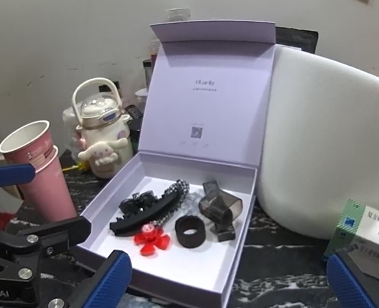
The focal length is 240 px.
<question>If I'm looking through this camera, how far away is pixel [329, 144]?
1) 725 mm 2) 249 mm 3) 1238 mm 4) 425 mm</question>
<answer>2) 249 mm</answer>
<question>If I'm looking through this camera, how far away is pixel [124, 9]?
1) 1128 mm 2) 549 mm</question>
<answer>2) 549 mm</answer>
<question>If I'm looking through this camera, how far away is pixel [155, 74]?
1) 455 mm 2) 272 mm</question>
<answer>1) 455 mm</answer>
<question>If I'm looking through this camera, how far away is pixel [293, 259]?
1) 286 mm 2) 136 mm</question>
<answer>1) 286 mm</answer>
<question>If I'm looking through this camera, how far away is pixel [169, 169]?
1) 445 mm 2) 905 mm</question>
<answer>1) 445 mm</answer>
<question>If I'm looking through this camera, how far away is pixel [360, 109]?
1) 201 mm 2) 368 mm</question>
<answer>1) 201 mm</answer>
